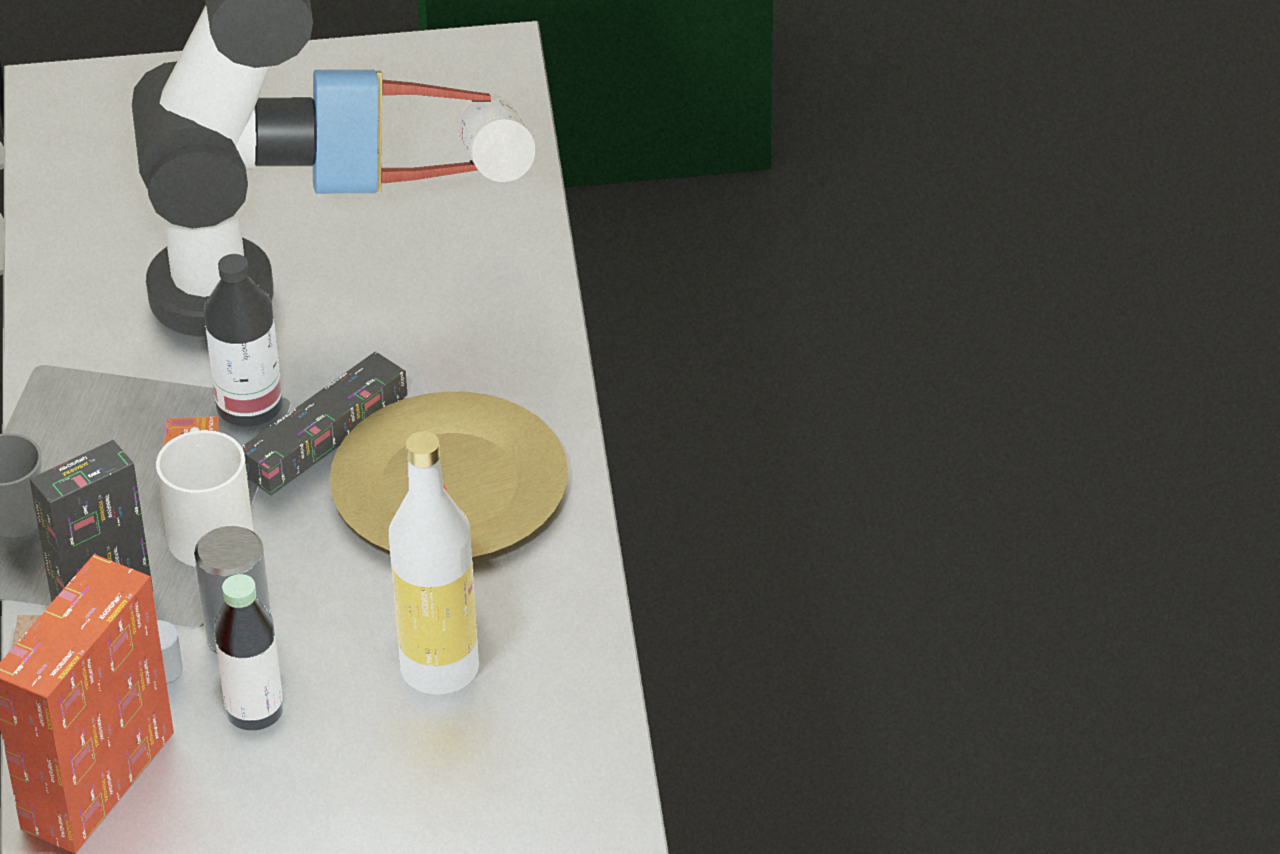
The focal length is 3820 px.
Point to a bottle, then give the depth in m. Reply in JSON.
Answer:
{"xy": [247, 657], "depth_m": 3.567}

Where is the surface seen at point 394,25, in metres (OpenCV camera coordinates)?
(-0.373, -0.609, 5.799)

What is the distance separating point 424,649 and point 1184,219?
7.006ft

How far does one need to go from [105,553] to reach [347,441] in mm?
318

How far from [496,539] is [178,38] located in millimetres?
2179

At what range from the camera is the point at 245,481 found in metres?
3.758

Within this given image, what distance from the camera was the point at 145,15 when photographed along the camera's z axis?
19.113 ft

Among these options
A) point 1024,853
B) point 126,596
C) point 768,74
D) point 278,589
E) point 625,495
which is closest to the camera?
point 126,596

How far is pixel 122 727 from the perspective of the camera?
3535 millimetres

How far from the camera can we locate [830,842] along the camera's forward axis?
182.77 inches

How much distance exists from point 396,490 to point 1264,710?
1412 mm

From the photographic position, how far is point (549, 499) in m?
3.835

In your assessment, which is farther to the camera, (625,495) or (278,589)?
(625,495)

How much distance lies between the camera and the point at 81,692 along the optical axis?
3.438 metres

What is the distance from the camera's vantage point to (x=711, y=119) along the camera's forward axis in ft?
17.916

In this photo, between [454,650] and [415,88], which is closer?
[454,650]

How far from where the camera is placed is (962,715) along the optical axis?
4786 mm

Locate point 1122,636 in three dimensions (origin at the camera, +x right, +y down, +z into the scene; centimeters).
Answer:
(61.6, 26.7, 487.8)
